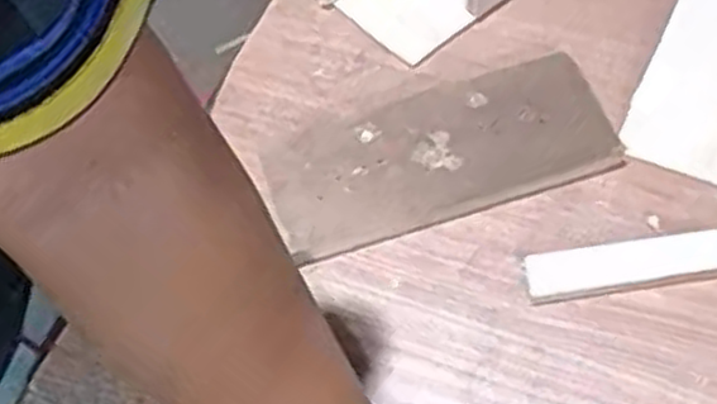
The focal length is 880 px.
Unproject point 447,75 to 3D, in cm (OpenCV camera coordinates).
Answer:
(6.6, -9.1, 64.9)

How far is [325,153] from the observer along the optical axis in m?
0.602

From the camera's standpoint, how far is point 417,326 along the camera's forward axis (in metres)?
0.544

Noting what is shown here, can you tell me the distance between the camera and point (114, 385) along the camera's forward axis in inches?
21.38

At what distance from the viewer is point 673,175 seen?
57.9 cm

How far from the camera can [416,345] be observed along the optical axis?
537mm

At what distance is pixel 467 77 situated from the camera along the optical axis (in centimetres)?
63.8

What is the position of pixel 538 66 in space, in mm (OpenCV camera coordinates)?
(128, -95, 624)

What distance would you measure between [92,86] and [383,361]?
11.87 inches

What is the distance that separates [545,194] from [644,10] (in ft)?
0.578

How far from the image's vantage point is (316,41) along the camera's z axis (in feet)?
2.259

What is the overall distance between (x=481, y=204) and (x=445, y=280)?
5.8 cm

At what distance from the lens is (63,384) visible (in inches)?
21.55

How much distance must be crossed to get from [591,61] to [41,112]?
45.2cm

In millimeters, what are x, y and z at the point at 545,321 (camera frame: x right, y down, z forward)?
(117, 74, 534)

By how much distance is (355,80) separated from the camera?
0.652 m

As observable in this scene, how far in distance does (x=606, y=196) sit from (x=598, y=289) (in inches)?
2.87
